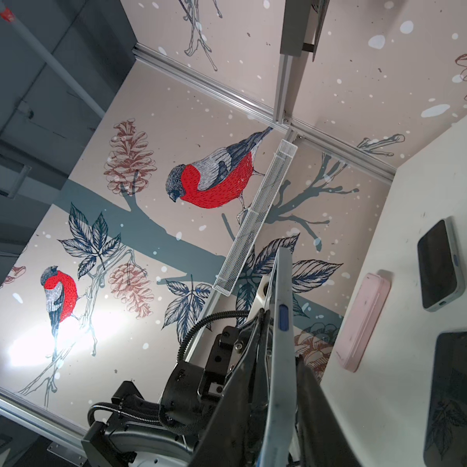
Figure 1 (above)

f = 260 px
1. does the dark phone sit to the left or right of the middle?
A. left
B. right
B.
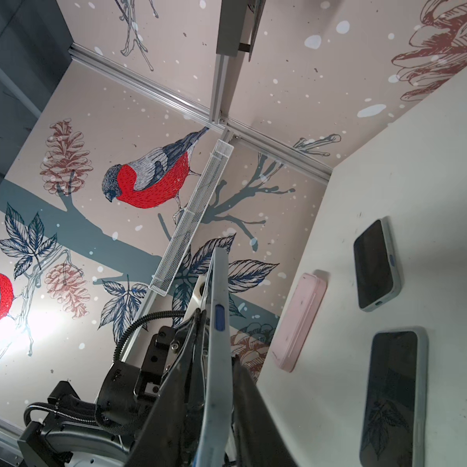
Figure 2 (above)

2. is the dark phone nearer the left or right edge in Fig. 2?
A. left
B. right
B.
